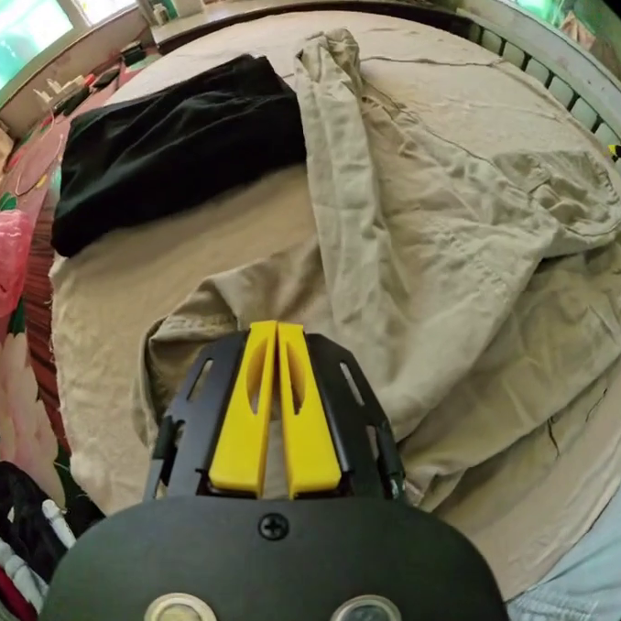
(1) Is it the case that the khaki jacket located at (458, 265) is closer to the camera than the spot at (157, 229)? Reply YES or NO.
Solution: YES
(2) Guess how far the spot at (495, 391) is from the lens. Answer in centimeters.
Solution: Approximately 16 cm.
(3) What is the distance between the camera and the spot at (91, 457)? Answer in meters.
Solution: Close to 0.18 m.
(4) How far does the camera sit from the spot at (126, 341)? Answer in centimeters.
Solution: It's about 21 cm away.
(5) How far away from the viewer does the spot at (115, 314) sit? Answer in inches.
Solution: 9 in from the camera.
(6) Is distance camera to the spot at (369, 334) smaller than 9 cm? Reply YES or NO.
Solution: NO
